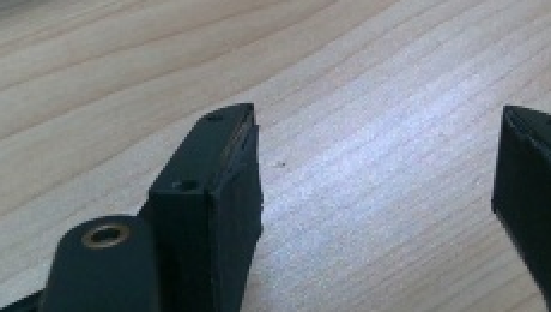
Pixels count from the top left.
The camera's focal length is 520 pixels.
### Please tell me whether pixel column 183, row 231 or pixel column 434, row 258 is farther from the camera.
Pixel column 434, row 258 lies farther out.

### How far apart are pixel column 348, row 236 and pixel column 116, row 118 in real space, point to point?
It comes to 0.070 metres.

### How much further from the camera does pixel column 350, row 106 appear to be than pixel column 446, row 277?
Just about 0.021 metres.

